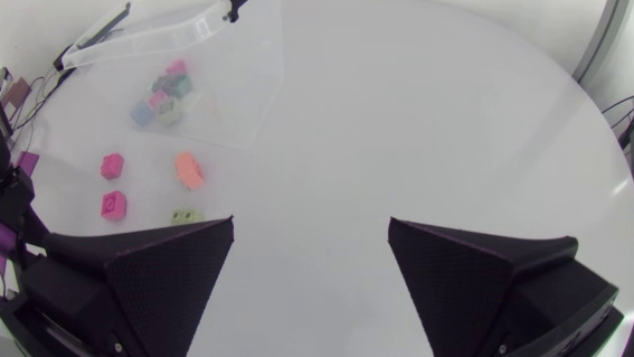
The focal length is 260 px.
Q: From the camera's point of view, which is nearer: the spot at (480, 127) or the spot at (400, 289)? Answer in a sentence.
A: It looks like the spot at (400, 289) is nearer.
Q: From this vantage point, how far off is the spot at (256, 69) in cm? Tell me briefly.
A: Roughly 26.0 cm from the viewpoint.
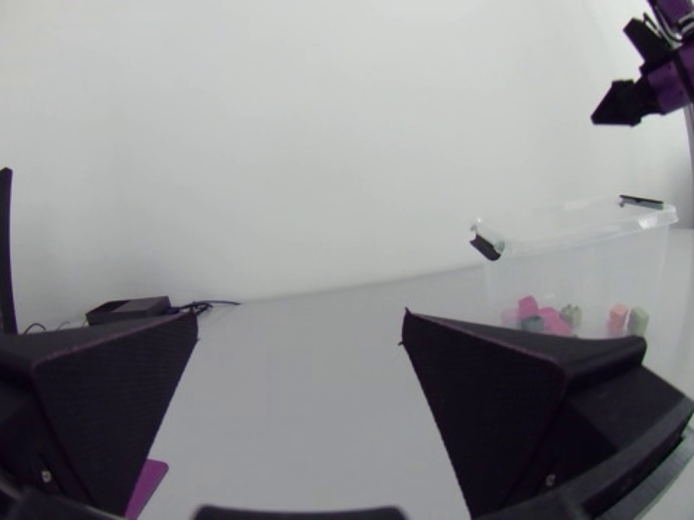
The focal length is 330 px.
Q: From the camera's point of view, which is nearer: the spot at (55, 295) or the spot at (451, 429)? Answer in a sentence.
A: It looks like the spot at (451, 429) is nearer.
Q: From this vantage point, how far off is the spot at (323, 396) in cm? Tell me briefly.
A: Roughly 39.8 cm from the viewpoint.
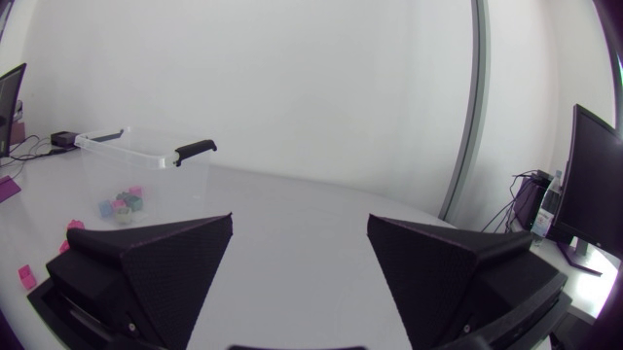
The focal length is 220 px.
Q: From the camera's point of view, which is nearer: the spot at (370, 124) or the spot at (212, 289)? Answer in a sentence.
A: It looks like the spot at (212, 289) is nearer.
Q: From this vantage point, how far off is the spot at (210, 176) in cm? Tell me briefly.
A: Roughly 68.2 cm from the viewpoint.
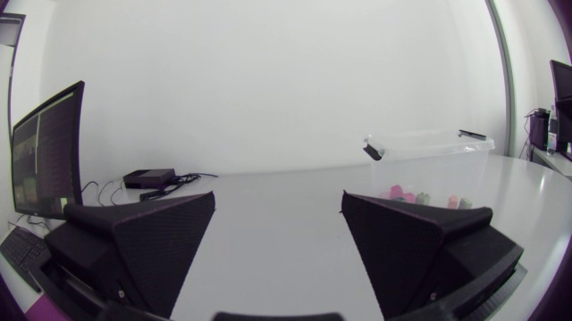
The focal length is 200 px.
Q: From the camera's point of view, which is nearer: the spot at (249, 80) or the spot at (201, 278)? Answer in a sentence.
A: It looks like the spot at (201, 278) is nearer.
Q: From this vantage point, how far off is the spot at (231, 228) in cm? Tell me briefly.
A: Roughly 42.7 cm from the viewpoint.
